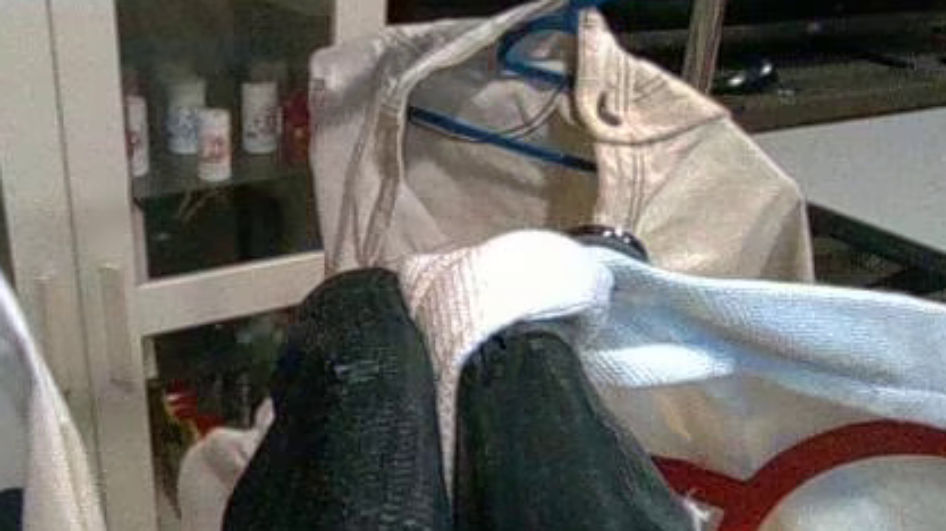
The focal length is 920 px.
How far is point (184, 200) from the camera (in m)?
1.016
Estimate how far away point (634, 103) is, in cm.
55.9
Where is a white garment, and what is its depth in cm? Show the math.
Location: (683, 182)
Opposite edges: (312, 123), (745, 134)
Size in the image = √((745 − 312)² + (134 − 123)²) = 433 px
Physical size ≈ 27.7 cm
Depth = focal length × physical size / size in the image = 920 × 27.7 / 433 = 58.9 cm
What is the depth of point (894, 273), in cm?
74.4
